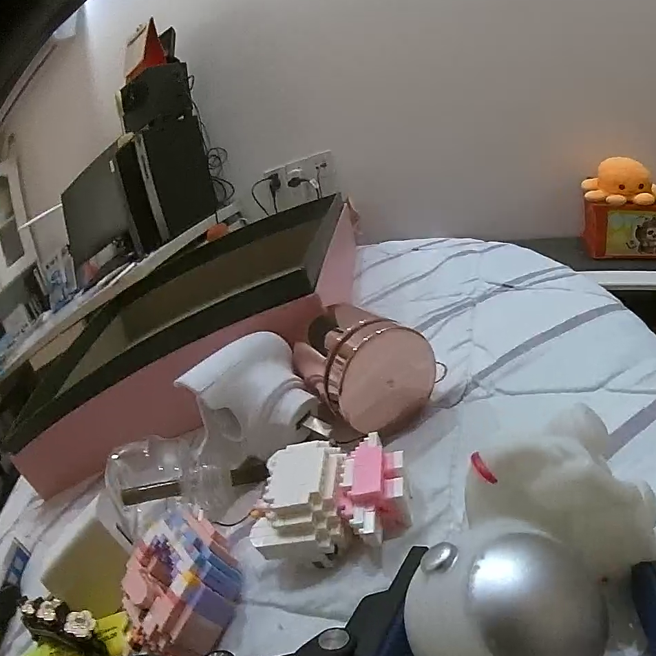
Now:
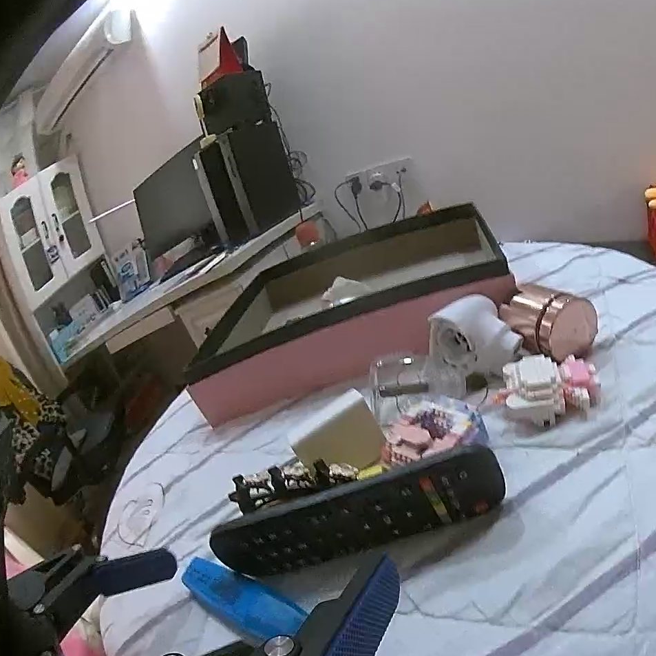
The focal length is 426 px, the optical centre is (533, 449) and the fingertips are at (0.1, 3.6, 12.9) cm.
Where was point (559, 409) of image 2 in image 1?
[329, 545]
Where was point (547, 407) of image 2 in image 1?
[307, 545]
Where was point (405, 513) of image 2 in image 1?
out of view
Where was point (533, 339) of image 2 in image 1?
[328, 402]
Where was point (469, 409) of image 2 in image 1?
[200, 546]
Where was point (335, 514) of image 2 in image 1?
out of view
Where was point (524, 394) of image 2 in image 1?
[273, 521]
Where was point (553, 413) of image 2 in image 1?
[321, 552]
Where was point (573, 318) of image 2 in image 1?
[385, 363]
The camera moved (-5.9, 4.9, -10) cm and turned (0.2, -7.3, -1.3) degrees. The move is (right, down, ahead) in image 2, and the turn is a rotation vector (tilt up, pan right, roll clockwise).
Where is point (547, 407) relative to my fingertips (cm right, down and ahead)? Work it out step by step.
Match in image 1: (307, 545)
Lens distortion: too large to triangulate
Depth ≈ 21.4 cm
Right of the camera = (x − centre x) × depth ÷ focal length = (547 − 533) × 21.4 ÷ 426 = 0.7 cm
Down from the camera = (y − centre y) × depth ÷ focal length = (407 − 449) × 21.4 ÷ 426 = -2.1 cm
From the fingertips = (right, down, depth) − fingertips = (0.7, -2.1, 21.4) − (0.1, 3.6, 12.9) = (0.6, -5.7, 8.5) cm
Between the fingers? no
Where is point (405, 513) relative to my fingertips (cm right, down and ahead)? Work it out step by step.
Match in image 1: out of view, so can't triangulate
Depth ≈ 17.3 cm
Right of the camera ≈ -5.4 cm
Down from the camera ≈ 2.7 cm
From the fingertips = (right, down, depth) − fingertips = (-5.4, 2.7, 17.3) − (0.1, 3.6, 12.9) = (-5.5, -0.9, 4.4) cm
Between the fingers? no
